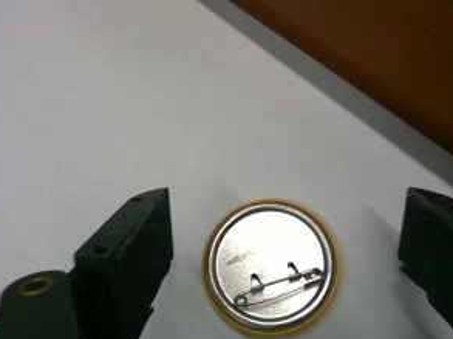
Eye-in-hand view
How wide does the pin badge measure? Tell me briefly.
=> 41 millimeters or so.
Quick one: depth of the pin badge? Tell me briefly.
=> Roughly 106 millimeters.
